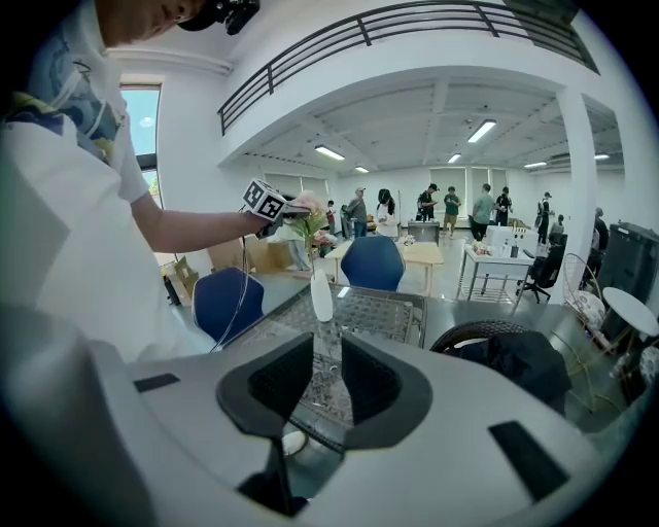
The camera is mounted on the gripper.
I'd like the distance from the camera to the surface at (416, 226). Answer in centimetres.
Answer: Approximately 364.1 centimetres.
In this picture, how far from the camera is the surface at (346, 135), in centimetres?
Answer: Approximately 283.8 centimetres.
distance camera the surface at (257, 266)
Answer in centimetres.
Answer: Approximately 354.9 centimetres.
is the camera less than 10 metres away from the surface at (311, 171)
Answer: Yes.
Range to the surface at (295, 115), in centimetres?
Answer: Approximately 158.6 centimetres.
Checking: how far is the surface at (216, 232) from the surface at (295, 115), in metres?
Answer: Approximately 2.208 metres.
